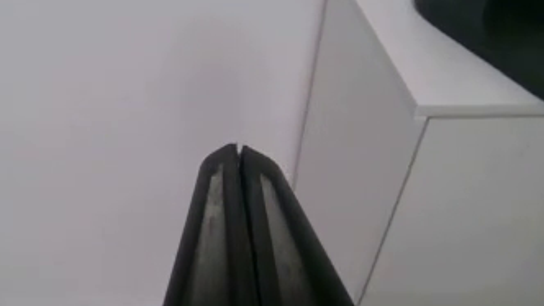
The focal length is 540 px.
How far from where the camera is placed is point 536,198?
1.267 ft

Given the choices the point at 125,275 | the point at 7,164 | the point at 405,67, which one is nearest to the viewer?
the point at 405,67

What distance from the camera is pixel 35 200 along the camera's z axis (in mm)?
614

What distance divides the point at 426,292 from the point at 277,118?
0.247 m

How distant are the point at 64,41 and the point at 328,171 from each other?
0.281 metres

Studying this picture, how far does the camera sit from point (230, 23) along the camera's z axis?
0.522 metres

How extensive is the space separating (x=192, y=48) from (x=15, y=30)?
169 mm

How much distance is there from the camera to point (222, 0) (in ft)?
1.659

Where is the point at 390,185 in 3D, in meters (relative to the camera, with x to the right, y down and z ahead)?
(0.076, 0.022, 0.368)

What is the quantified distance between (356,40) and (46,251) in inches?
19.20

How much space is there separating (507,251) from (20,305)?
64.7 centimetres

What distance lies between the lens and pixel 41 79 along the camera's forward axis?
0.519 metres

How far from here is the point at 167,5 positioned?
498 millimetres

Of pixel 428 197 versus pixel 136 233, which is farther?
pixel 136 233

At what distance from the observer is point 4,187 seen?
1.950 feet

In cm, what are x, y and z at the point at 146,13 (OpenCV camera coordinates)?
(-11.9, -13.1, 50.0)

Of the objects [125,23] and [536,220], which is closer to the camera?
[536,220]

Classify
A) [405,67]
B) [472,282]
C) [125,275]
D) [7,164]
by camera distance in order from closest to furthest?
[405,67]
[472,282]
[7,164]
[125,275]

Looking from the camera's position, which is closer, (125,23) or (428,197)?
(428,197)

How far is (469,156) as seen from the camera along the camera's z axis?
0.345 meters

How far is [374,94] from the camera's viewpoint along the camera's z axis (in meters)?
0.389

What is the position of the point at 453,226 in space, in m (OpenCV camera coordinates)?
(0.122, 0.051, 0.388)

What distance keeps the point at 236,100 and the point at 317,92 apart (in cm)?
8.5
